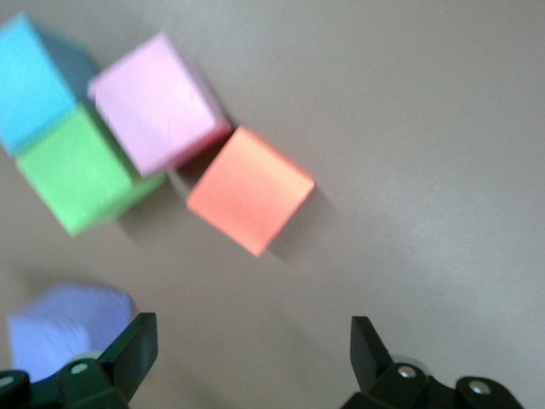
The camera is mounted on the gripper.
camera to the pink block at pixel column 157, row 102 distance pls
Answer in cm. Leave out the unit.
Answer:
20.6
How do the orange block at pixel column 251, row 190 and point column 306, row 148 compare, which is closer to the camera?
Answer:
orange block at pixel column 251, row 190
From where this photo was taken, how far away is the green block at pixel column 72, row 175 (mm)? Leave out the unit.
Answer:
218
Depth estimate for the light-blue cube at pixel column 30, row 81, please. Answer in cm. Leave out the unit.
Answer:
20.9
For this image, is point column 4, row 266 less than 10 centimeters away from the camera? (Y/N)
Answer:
N
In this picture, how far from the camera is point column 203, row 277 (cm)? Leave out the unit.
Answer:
29.0
